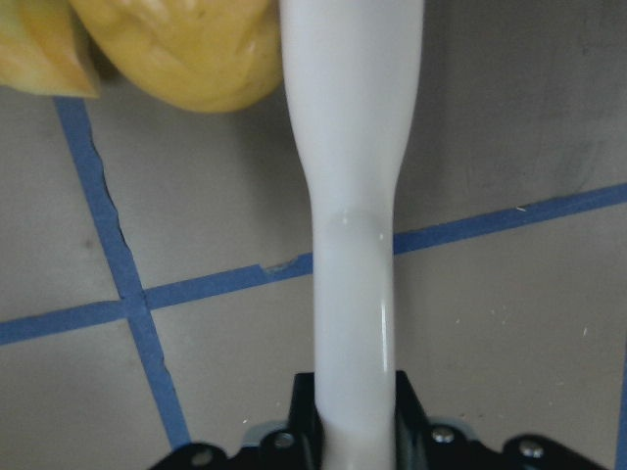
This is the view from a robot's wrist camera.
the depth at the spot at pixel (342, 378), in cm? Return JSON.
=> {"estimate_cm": 13.0}
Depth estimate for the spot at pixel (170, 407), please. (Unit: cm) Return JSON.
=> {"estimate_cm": 20.8}
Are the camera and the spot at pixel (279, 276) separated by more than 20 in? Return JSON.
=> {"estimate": false}
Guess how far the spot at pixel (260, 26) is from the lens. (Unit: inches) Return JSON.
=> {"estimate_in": 4.8}
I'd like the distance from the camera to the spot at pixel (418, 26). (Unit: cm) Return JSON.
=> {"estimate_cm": 12.6}
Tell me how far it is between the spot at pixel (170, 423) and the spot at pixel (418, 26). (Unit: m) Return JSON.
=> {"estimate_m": 0.193}
